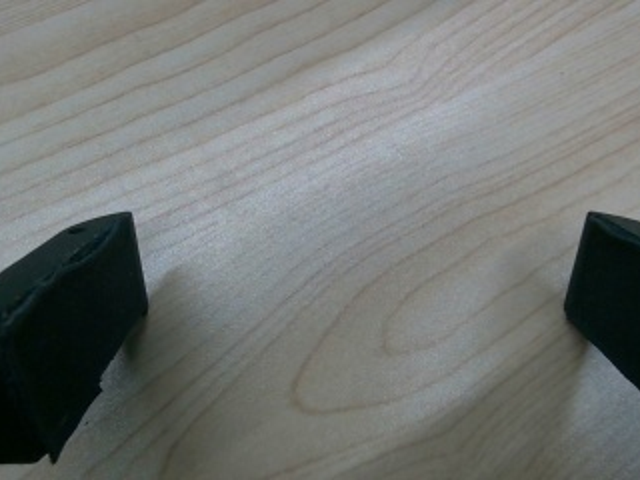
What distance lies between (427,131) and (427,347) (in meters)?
0.057

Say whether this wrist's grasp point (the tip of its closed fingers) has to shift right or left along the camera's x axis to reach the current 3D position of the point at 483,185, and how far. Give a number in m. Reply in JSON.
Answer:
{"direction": "right", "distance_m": 0.030}

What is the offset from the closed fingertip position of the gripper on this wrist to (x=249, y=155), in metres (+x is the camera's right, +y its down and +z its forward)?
(-0.030, -0.024, 0.002)

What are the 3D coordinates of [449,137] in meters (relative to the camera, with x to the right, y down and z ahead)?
(0.035, -0.028, 0.116)

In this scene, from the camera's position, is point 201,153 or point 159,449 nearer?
point 159,449

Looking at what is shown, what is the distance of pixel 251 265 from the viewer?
0.102 meters

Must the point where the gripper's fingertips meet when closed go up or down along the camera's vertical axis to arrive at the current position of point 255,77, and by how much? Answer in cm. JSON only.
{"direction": "up", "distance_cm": 4.8}

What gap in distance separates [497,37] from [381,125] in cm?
5.0

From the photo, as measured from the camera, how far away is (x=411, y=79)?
124 mm

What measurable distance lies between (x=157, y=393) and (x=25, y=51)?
10.7 centimetres

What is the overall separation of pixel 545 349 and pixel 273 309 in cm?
6.1

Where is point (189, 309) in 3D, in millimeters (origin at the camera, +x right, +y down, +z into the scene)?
(-29, 15, 98)

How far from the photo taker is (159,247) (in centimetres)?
10.3

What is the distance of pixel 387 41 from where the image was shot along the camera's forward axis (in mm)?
129

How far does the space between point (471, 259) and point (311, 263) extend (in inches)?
1.50

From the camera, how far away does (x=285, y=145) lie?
11.4 cm

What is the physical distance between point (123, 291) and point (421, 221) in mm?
68

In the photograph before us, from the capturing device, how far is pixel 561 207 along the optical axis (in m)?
0.108

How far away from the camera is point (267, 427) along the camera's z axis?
0.089 m

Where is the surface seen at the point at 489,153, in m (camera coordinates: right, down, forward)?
(0.045, -0.023, 0.114)

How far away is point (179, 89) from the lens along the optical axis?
121 mm

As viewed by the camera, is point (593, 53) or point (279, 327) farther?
point (593, 53)

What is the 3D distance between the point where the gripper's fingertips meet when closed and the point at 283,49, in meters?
0.064

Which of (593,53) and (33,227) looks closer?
(33,227)

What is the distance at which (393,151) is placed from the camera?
0.374 feet
